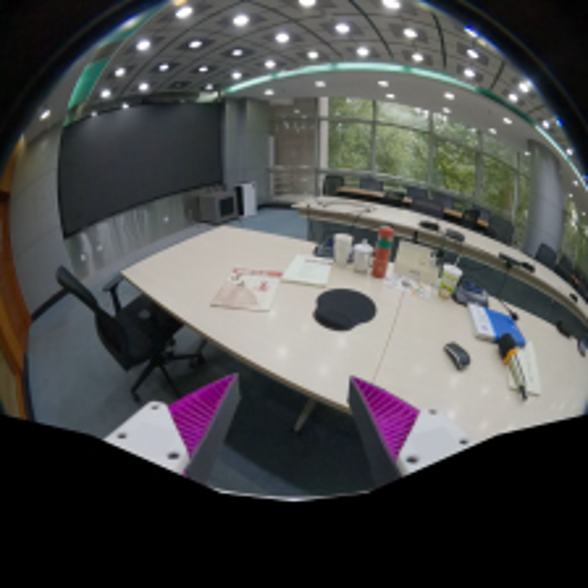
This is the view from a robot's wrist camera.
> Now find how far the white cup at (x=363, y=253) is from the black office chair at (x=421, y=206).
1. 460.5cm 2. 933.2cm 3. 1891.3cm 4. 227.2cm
4
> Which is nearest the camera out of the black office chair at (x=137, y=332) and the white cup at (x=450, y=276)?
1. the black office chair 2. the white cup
2
